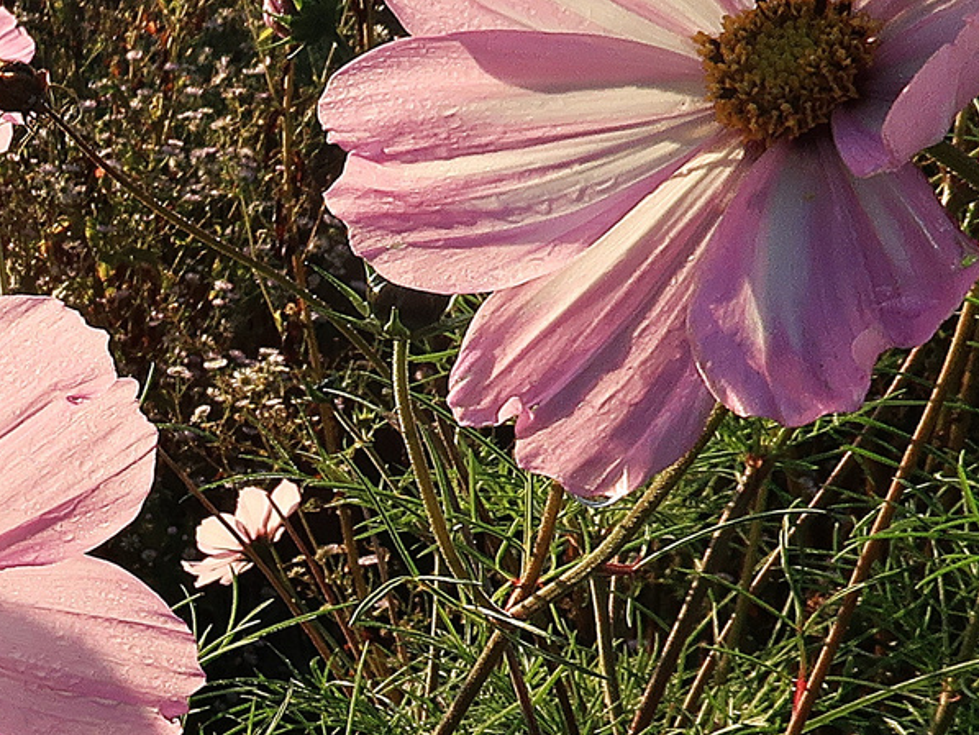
What's the grasp width for the veined petal located at <502, 150>?
A) 1 cm
B) 2 cm
B)
How far does the wilting flower located at <724, 58> lie from the point of view of this shot?
A) 38 cm
B) 11 cm
C) 20 cm
D) 6 cm
C)
Let me know the depth of the flower disc florets located at <787, 63>.
A) 14 cm
B) 28 cm
C) 40 cm
D) 20 cm
D)
